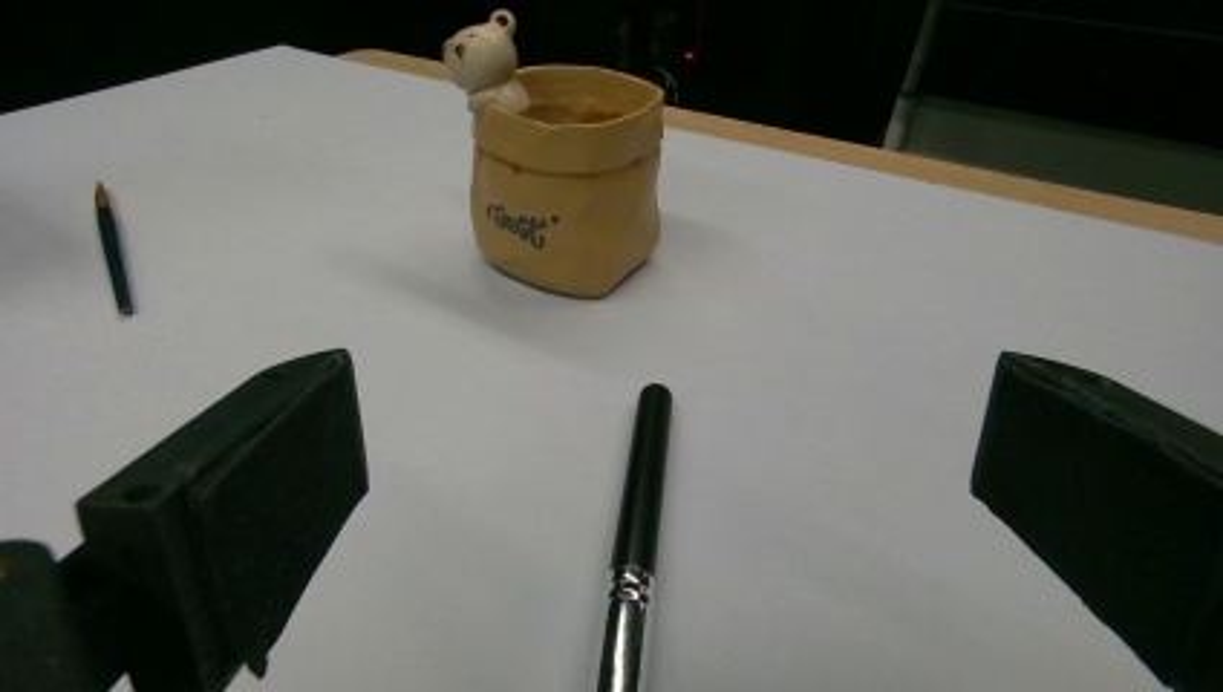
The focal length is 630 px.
### If a lamp at the camera lit two equally pale objects, which would get less light, the black brush at pixel (644, 500) or the gold-ferrule brush at pixel (113, 252)?
The gold-ferrule brush.

### Which is nearer the left edge of the frame, the black brush at pixel (644, 500) or the gold-ferrule brush at pixel (113, 252)?
The gold-ferrule brush.

### If a detector's box for the gold-ferrule brush at pixel (113, 252) landed squarely on the black brush at pixel (644, 500), is the box displaced to the right or left of where it belongs?
Right.

### If the black brush at pixel (644, 500) and the gold-ferrule brush at pixel (113, 252) were slid sideways until both sat on one line of sight from the camera, which would block the view of the other, the gold-ferrule brush at pixel (113, 252) or the black brush at pixel (644, 500)?
The black brush.

